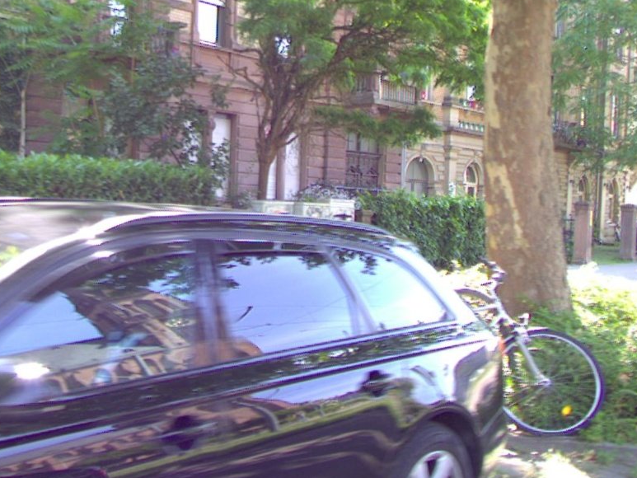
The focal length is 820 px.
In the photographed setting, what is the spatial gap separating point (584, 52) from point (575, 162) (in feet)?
20.1

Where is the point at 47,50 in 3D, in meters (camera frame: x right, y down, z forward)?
(-4.79, -3.23, 13.86)

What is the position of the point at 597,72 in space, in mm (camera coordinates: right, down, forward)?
(11168, -6638, 36823)

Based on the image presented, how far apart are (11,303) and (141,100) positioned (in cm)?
936

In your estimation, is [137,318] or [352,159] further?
[352,159]

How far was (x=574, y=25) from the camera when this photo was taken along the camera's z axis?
124ft

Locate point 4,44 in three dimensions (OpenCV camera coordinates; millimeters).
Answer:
(-6364, -3819, 15752)

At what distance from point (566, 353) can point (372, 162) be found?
70.2 feet

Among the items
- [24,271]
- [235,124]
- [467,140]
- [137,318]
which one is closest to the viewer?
[24,271]

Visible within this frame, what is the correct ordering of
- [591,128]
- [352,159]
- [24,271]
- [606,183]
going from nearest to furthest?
[24,271] < [352,159] < [591,128] < [606,183]

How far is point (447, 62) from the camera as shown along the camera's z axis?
1581 cm

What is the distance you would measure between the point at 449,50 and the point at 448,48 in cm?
13

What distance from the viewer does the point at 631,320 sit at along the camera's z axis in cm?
735

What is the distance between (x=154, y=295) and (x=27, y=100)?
1377cm

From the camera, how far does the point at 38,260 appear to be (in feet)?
7.19

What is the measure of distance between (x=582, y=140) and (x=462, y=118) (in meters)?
10.8

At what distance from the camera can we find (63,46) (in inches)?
539

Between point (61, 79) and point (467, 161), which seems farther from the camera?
point (467, 161)

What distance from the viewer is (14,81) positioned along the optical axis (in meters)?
15.9

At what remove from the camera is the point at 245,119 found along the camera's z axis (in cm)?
2219

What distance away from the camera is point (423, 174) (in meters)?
31.0

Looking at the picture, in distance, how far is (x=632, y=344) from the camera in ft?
22.0

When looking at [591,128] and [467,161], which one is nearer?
[467,161]
